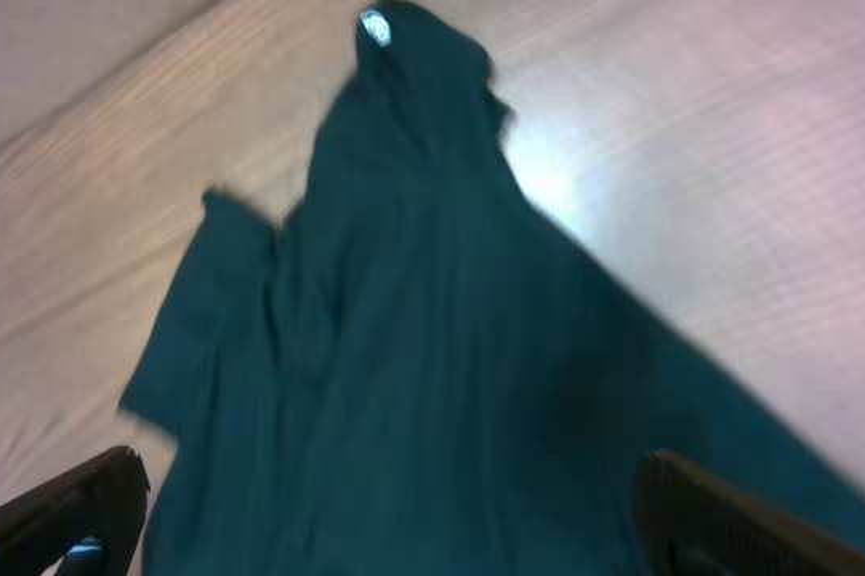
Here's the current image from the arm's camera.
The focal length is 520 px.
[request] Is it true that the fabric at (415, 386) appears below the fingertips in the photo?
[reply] no
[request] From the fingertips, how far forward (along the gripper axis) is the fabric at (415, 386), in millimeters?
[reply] 248 millimeters
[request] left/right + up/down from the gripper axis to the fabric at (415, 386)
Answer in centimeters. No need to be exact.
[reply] right: 2 centimeters, down: 16 centimeters
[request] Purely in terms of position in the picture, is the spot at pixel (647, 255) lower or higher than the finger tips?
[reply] higher
